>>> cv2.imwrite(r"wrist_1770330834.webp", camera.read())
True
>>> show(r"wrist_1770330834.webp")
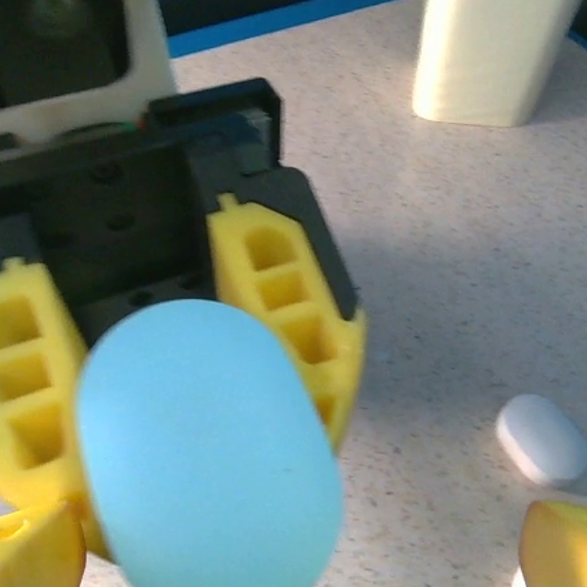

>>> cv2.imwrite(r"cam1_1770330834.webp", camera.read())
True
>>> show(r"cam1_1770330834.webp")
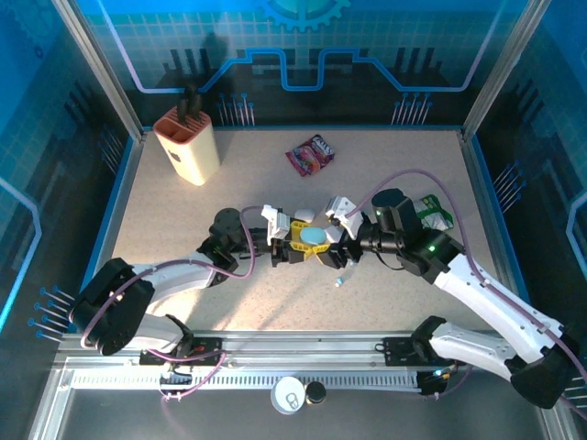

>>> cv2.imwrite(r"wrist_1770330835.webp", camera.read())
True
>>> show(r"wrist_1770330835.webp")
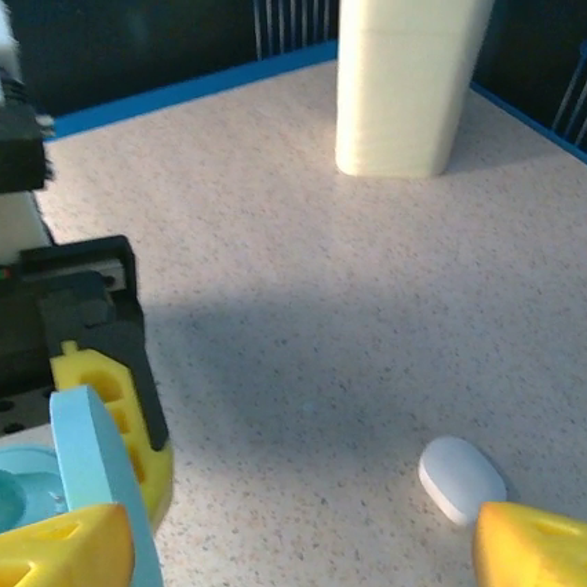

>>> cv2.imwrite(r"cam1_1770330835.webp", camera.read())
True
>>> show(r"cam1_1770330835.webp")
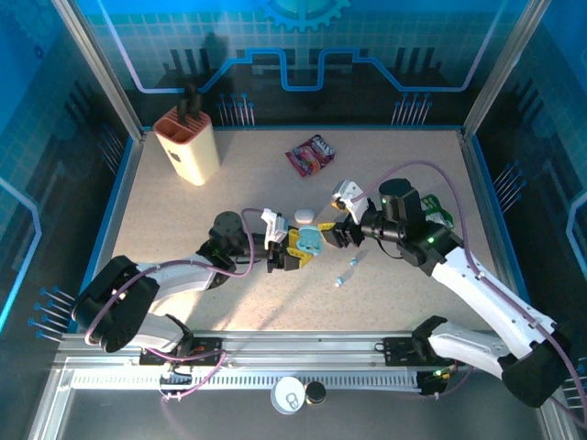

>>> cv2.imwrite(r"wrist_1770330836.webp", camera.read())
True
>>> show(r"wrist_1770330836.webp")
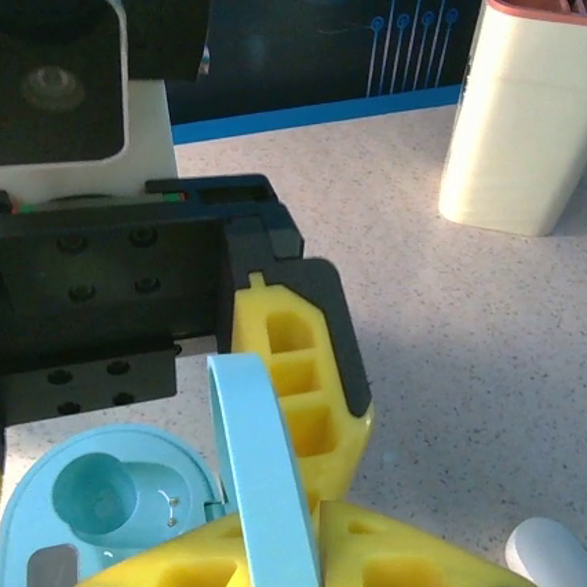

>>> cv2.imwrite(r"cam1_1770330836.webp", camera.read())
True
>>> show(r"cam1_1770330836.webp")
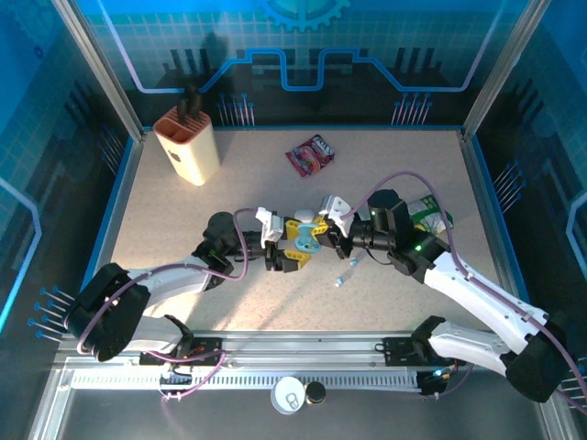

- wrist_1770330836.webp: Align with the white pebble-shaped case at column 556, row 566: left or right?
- right
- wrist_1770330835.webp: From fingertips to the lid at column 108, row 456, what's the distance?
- 4.3 cm
